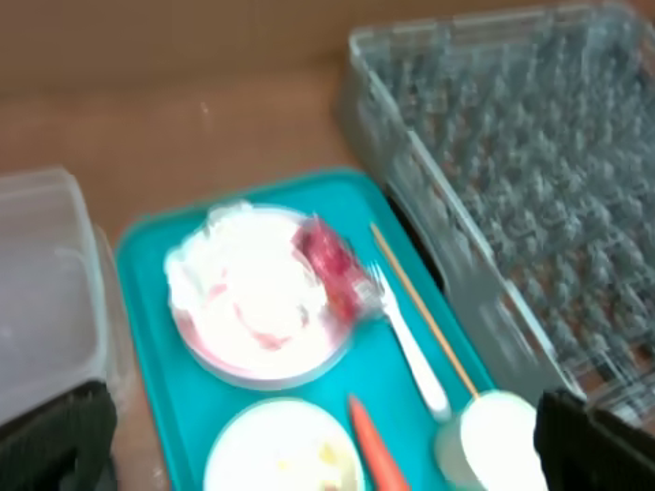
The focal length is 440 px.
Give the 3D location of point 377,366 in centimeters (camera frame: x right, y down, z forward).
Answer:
(4.9, 12.0, 43.9)

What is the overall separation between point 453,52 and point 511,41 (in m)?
0.100

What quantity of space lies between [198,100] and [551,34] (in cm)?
54.7

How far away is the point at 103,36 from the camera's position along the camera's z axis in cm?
51.4

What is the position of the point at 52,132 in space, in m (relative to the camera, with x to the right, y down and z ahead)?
(-0.325, -0.133, 0.519)

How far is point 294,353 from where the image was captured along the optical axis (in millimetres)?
409

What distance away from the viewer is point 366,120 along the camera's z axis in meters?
0.540

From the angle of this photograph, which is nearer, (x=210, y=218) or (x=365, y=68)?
(x=210, y=218)

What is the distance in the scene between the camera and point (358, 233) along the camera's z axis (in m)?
0.515

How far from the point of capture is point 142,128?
1.786 ft

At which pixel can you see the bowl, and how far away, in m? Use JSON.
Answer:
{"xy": [284, 457], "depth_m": 0.370}

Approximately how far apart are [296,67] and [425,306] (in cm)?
39.7

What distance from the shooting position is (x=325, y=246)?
45.9 centimetres

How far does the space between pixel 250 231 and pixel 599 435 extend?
355mm

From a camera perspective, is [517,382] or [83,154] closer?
[517,382]

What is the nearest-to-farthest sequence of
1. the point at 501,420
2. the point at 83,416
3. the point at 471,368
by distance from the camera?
the point at 83,416 → the point at 501,420 → the point at 471,368

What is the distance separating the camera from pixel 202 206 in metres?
0.489

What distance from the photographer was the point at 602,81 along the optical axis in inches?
27.65
